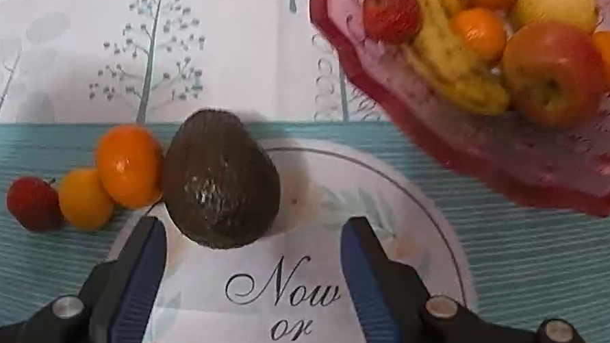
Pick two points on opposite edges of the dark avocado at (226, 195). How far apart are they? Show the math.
Actual span ≈ 6.6 cm
Endpoints: (176, 132), (260, 238)
Apparent span = sqrt((260 - 176)^2 + (238 - 132)^2) = 135 px
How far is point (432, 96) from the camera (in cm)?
21.4
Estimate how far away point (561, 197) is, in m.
0.136
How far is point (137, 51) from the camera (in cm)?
29.0
